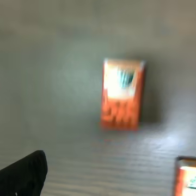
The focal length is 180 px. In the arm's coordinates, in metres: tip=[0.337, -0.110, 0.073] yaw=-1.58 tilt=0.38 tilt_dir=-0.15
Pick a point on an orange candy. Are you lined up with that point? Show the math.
Orange candy: at (125, 92)
Going straight down, the gripper lands at: (122, 128)
Offset right in the picture ≈ 0.002 m
Offset up in the picture ≈ 0.035 m
Picture right, in the arm's axes = (cos(yaw), sin(yaw)) = (cos(-1.58), sin(-1.58)) = (-0.009, -1.000)
Picture up, in the arm's axes = (-sin(yaw), cos(yaw)) = (1.000, -0.009)
Move = offset right × picture right + offset up × picture up = 0.002 × (-0.009, -1.000) + 0.035 × (1.000, -0.009) = (0.035, -0.002) m
New position = tip + move = (0.337, -0.110) + (0.035, -0.002) = (0.372, -0.112) m
Length of the move = √(0.035² + (-0.002)²) = 0.035 m
Lined up (within 0.02 m)? 0.035 ≥ 0.02, so no
